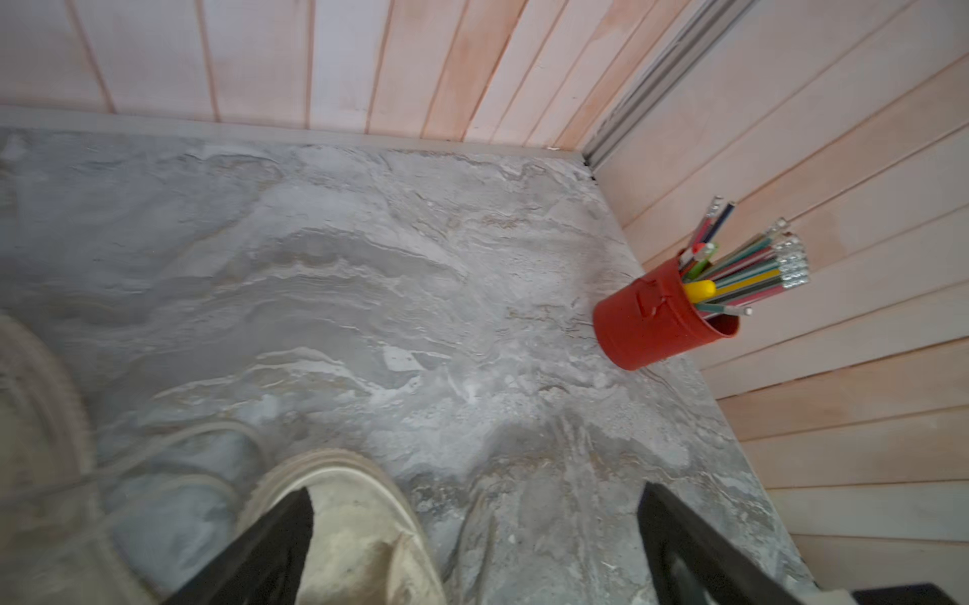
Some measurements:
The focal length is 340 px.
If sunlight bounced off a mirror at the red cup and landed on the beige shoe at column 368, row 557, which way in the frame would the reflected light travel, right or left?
left

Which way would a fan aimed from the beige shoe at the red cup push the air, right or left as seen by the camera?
right

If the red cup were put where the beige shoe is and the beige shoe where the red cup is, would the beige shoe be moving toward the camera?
no

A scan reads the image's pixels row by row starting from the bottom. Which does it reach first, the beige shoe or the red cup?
the beige shoe

